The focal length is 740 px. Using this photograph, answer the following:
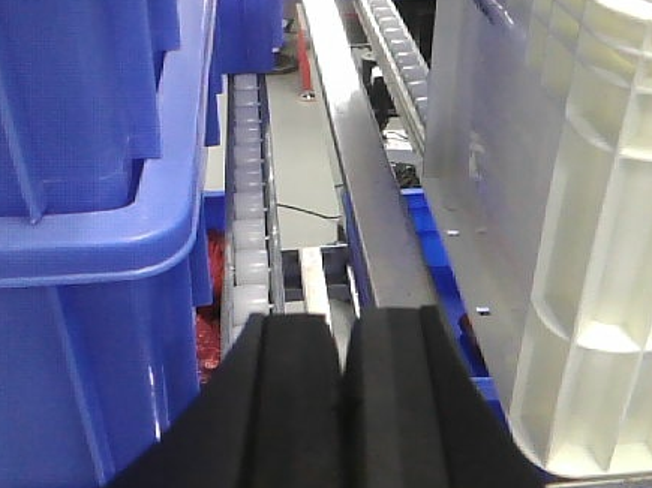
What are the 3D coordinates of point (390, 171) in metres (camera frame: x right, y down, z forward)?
(0.047, -0.054, 0.543)

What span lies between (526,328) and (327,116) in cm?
34.2

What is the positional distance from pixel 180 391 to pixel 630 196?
0.636ft

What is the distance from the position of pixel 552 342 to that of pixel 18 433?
0.216m

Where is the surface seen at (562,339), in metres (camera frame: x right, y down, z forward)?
(0.098, 0.039, 0.313)

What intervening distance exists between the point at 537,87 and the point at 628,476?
0.179 m

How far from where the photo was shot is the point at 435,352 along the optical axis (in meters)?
0.103

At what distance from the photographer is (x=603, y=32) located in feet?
0.786

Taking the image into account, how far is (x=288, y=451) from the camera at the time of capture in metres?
0.087

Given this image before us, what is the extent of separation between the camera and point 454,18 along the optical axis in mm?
430

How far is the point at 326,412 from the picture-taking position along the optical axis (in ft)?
0.308

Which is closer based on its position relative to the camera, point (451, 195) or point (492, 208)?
point (492, 208)

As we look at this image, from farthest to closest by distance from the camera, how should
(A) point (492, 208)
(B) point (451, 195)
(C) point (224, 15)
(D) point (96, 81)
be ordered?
(C) point (224, 15) > (B) point (451, 195) > (A) point (492, 208) > (D) point (96, 81)

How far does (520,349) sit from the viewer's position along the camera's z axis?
0.342 metres

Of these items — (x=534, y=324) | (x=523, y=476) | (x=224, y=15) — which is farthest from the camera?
(x=224, y=15)

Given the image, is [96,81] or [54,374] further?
[54,374]

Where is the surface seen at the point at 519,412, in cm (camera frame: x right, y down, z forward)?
(9.2, 8.0, 36.5)

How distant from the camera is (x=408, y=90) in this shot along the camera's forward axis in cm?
71.8

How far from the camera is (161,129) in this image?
277 millimetres

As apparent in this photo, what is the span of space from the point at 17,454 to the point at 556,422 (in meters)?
0.222

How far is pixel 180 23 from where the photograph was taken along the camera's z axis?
359 mm

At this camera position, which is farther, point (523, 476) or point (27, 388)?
point (27, 388)

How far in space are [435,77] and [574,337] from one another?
0.252 meters
